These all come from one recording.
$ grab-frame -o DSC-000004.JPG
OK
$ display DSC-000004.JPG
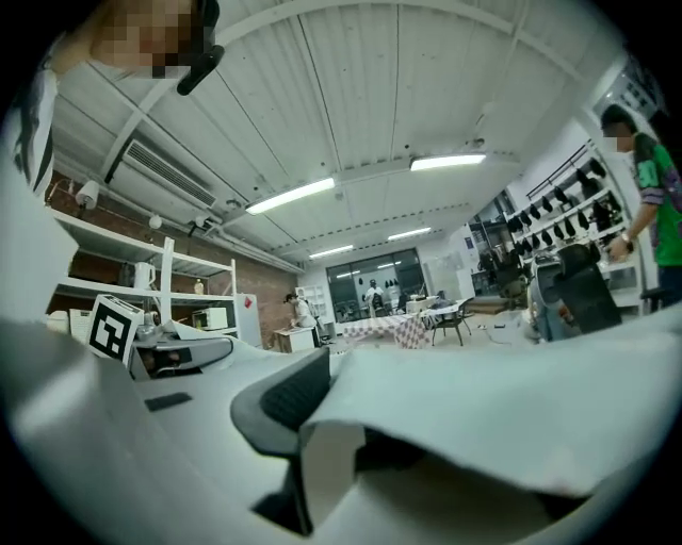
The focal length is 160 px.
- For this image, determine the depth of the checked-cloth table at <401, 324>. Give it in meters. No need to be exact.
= 1.6
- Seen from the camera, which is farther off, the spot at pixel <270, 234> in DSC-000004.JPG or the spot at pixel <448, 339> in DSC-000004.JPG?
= spot at pixel <270, 234> in DSC-000004.JPG
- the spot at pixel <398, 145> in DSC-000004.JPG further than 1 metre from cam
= yes
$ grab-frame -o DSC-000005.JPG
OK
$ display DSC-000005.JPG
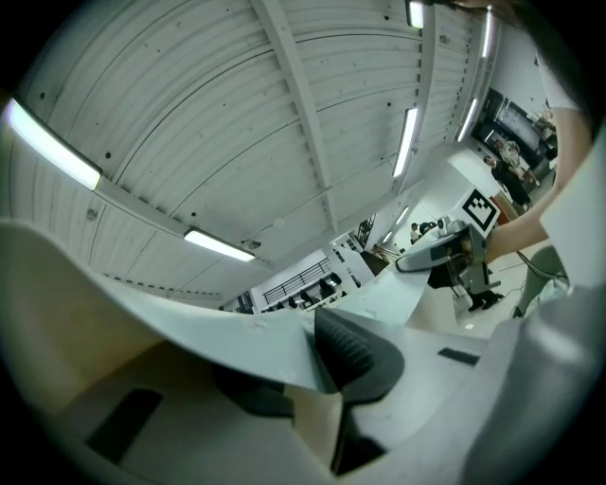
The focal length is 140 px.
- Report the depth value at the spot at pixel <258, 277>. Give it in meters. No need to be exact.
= 3.8
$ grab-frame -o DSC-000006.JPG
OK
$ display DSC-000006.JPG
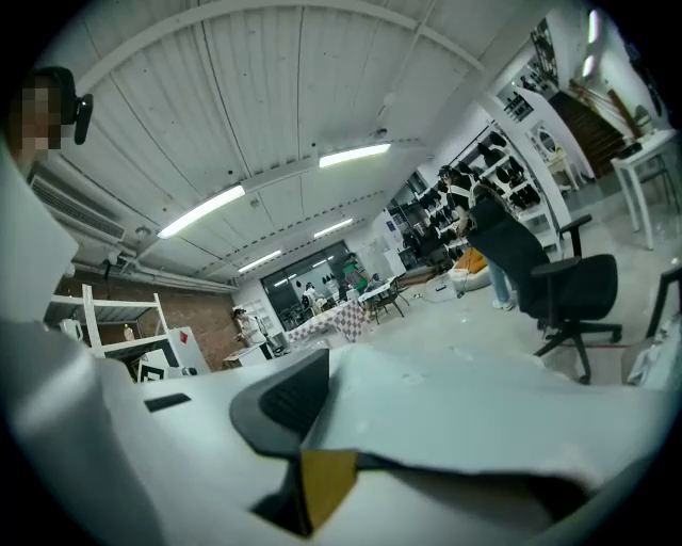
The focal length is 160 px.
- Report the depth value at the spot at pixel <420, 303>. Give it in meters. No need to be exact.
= 2.8
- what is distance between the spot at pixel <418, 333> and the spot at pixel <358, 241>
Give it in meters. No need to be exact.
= 4.0
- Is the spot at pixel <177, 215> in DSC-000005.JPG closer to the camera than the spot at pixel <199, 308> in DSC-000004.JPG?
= yes
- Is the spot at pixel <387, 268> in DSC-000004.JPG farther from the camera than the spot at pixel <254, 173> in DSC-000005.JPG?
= yes
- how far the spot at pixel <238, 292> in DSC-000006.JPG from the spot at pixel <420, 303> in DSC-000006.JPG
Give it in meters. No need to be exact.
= 4.9
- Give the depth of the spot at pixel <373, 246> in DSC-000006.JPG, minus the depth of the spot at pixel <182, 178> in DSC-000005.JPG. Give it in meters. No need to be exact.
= 4.4
